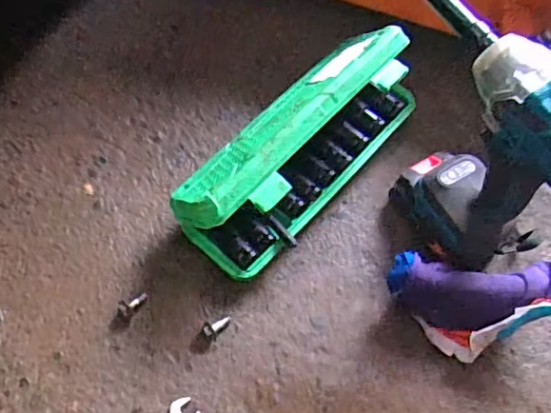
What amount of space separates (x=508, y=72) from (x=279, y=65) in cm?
32.2

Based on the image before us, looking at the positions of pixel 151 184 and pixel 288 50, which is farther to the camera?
pixel 288 50

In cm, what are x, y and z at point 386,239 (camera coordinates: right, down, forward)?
(11.4, 3.4, 57.0)

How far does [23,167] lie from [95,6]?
22.9 cm

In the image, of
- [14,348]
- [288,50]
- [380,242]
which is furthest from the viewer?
[288,50]

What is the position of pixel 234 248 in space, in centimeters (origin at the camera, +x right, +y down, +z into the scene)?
(-3.9, 4.0, 52.0)

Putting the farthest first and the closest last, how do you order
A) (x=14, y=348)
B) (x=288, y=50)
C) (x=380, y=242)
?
(x=288, y=50) → (x=380, y=242) → (x=14, y=348)

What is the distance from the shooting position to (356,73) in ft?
1.721

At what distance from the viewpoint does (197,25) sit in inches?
26.36

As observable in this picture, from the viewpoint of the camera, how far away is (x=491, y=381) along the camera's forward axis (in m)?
0.514

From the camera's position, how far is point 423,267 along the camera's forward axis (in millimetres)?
503

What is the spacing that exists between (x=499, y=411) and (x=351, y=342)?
0.143 meters

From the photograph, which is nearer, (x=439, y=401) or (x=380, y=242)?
(x=439, y=401)

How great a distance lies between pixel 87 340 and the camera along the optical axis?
0.507 m

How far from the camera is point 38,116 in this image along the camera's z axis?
599mm

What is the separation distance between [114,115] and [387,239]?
32.6cm

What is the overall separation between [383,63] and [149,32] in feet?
0.951

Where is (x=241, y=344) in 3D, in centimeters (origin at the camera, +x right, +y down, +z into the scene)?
(-3.2, 12.9, 51.4)

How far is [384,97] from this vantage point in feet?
1.998

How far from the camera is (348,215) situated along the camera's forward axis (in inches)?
22.78

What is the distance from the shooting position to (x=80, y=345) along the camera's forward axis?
505mm

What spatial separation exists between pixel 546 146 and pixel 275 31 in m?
0.391

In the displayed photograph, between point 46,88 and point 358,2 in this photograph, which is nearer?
point 46,88
